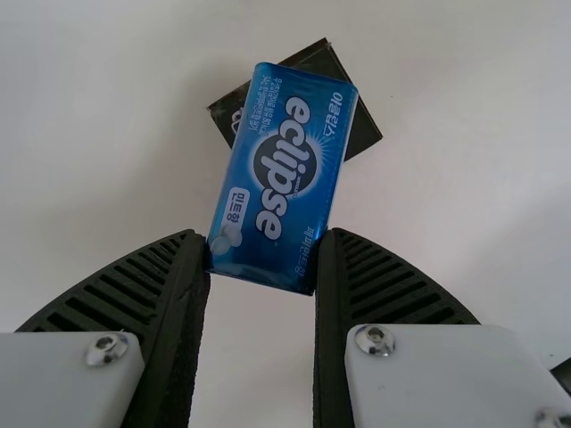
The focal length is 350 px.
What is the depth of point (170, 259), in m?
0.107
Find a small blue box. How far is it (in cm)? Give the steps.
Location: (290, 144)
Edge pixels: (256, 282), (305, 73)
Size in pixels = √((305 − 256)² + (282 − 73)²) = 215 px
Actual size ≈ 7.3 cm
Depth = focal length × actual size ÷ size in pixels = 350 × 7.3 ÷ 215 = 11.9 cm
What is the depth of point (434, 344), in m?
0.065
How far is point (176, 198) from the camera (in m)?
0.177
